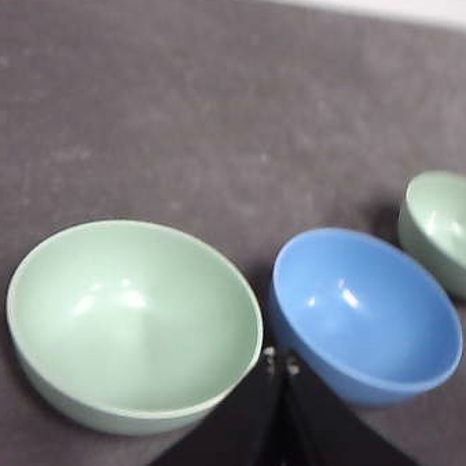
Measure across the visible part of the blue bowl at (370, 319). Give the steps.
True span: about 13.5 cm
Opposite edges: (280, 250), (443, 381)
Span in the image = sqrt((443 - 280)^2 + (381 - 250)^2) = 209 px
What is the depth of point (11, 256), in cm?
41.2
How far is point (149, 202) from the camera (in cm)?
49.6
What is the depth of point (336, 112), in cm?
73.1
